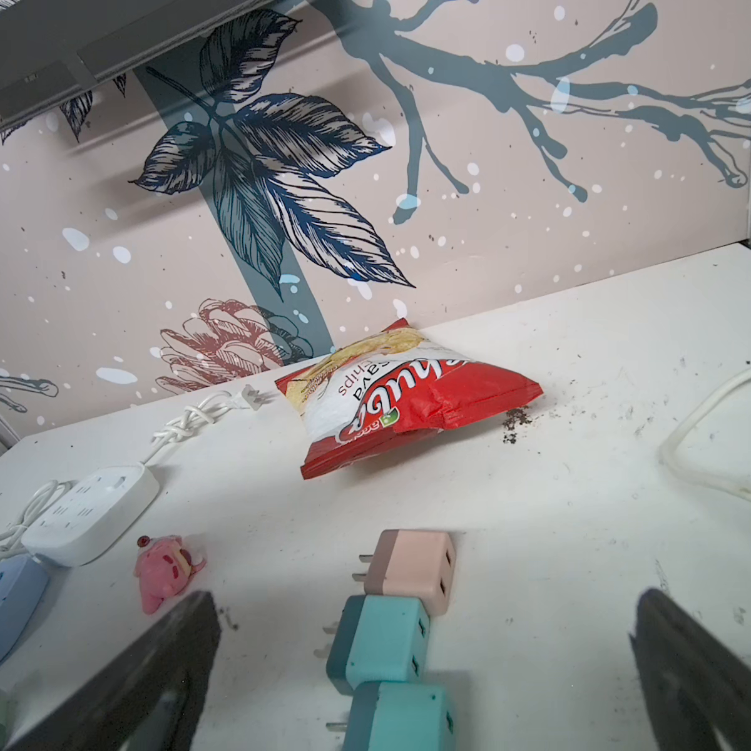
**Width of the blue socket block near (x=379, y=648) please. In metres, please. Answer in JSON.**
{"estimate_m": 0.050}

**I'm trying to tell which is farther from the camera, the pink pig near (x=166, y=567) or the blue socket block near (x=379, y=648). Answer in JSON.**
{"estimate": "pink pig"}

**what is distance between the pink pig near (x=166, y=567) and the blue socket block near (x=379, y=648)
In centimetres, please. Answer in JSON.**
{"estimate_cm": 19.1}

